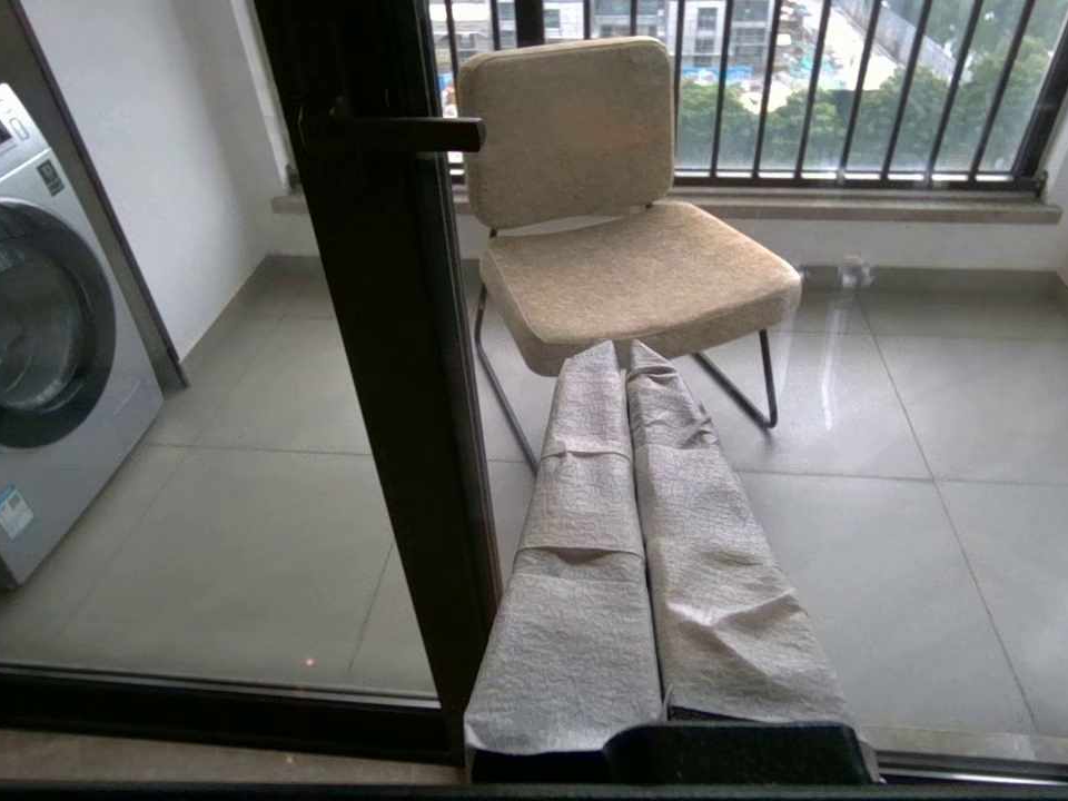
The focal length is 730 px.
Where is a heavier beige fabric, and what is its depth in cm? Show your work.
Pixel: (571, 101)
Edges: (559, 43), (578, 215)
Span in the image = sqrt((578 - 559)**2 + (215 - 43)**2) = 173 px
True span ~ 37.8 cm
Depth = focal length * true span / span in the image = 730 * 37.8 / 173 = 159.5 cm
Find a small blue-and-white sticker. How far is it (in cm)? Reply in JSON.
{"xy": [11, 510], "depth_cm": 137.4}
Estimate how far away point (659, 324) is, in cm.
141.1
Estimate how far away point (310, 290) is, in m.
2.188
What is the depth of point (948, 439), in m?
1.659
